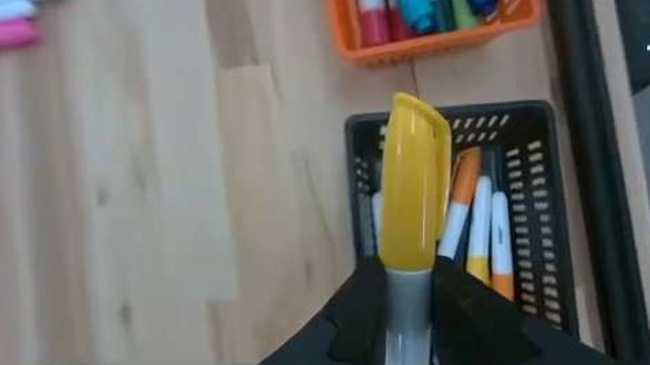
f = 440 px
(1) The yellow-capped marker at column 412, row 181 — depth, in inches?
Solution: 3.8in
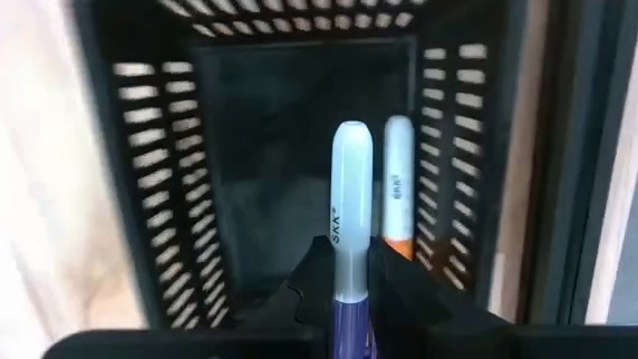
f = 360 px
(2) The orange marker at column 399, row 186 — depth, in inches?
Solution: 5.8in
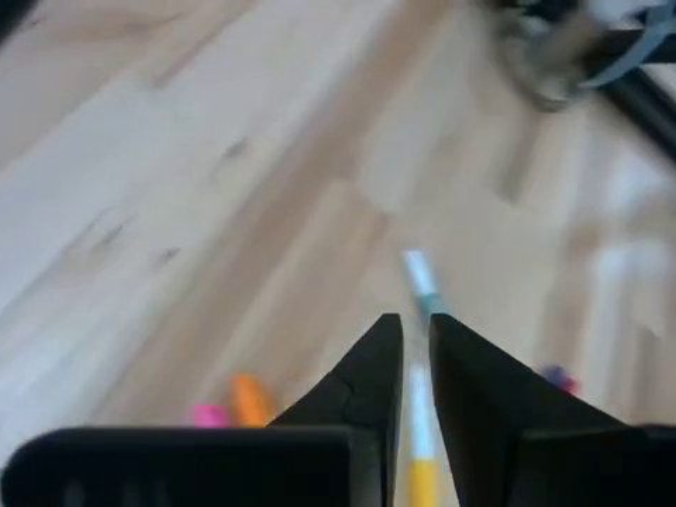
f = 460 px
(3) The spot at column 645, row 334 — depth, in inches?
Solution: 14.2in
